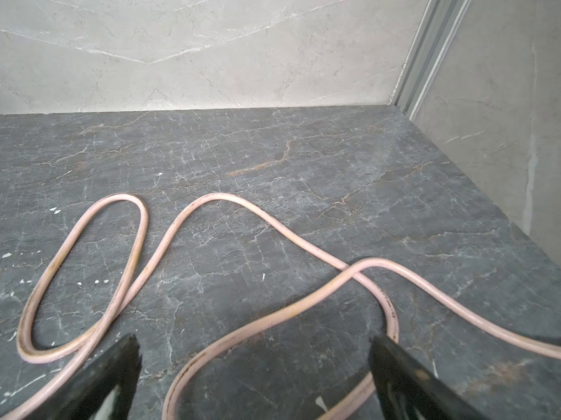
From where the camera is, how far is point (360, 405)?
14.8cm

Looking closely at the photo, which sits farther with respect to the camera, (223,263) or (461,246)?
(461,246)

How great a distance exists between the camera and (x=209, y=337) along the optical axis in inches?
6.41

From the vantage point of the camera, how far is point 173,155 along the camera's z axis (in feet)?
0.97

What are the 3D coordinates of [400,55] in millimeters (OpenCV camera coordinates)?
(196, -240, 412)

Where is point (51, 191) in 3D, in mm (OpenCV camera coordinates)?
(-253, -19, 238)

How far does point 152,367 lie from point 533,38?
45.6 cm

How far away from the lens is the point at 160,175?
0.883 feet

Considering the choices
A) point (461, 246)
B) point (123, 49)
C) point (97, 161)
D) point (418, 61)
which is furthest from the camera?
point (418, 61)

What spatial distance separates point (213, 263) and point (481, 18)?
45.5 cm

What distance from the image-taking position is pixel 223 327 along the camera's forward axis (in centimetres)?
16.8

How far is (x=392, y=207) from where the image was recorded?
0.868 feet

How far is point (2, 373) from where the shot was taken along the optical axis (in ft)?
0.44

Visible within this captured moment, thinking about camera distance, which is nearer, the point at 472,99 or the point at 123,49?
the point at 123,49

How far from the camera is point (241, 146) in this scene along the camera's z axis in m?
0.32

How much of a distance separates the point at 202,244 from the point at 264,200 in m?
0.08

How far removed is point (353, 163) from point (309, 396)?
243mm
